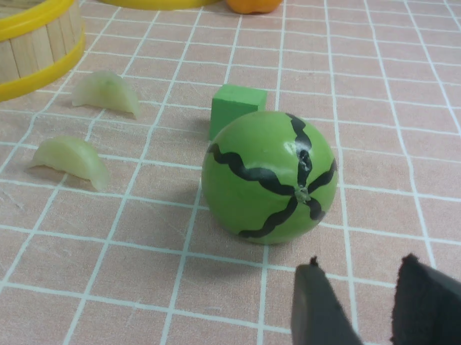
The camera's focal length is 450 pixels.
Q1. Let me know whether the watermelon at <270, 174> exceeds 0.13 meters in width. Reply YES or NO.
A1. NO

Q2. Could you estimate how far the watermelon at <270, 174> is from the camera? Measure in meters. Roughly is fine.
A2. Roughly 0.24 meters.

